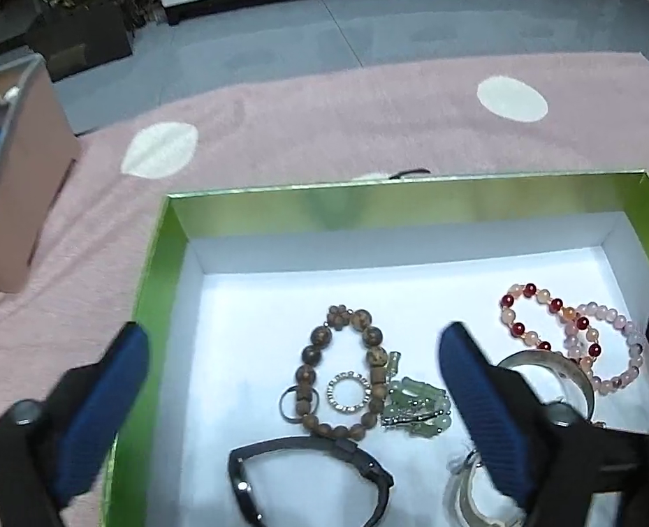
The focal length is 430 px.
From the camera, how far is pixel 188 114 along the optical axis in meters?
0.348

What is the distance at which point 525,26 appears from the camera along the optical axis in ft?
4.502

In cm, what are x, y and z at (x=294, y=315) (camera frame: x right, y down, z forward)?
(-1.7, 2.9, 24.1)

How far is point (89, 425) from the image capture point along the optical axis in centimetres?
7.3

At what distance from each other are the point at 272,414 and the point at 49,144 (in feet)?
0.903

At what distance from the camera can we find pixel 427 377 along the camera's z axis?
8.62 inches

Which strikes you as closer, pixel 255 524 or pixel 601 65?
pixel 255 524

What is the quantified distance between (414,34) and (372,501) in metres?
1.474

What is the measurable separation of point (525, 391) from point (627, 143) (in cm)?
36.5

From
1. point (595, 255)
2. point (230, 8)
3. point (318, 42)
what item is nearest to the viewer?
point (595, 255)

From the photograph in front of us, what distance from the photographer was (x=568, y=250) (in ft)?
0.836

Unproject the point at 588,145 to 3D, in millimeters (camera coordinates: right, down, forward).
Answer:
(236, -95, 317)

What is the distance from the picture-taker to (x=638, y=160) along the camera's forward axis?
0.304 meters

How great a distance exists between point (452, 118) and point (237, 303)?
23.6 centimetres

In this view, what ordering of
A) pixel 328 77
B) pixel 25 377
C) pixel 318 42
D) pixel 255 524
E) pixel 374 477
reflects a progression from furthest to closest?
1. pixel 318 42
2. pixel 328 77
3. pixel 25 377
4. pixel 374 477
5. pixel 255 524

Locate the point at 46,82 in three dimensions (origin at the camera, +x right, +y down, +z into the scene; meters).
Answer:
(-0.228, -0.143, 0.275)

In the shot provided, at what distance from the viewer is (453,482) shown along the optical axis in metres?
0.186

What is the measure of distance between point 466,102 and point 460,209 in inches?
7.35

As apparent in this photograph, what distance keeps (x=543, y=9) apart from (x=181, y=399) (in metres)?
2.017

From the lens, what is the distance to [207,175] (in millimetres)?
311

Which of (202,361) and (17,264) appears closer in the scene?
(202,361)

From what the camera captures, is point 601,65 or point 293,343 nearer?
point 293,343

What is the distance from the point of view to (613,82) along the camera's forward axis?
1.227 ft
